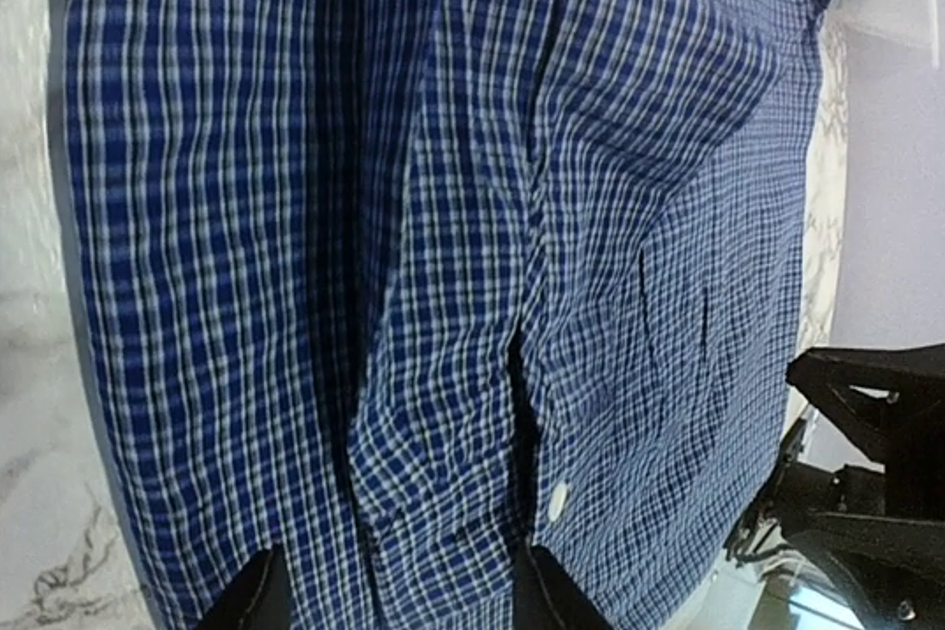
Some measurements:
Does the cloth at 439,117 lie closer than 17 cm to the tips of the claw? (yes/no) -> yes
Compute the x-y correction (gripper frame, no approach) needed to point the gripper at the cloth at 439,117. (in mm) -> To line the gripper up with the cloth at 439,117 in its own frame, it should move 9 mm right and 63 mm up.
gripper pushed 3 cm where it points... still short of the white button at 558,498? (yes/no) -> yes
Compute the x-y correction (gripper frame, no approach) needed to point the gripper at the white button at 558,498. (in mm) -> The gripper should go 50 mm right and 50 mm down.
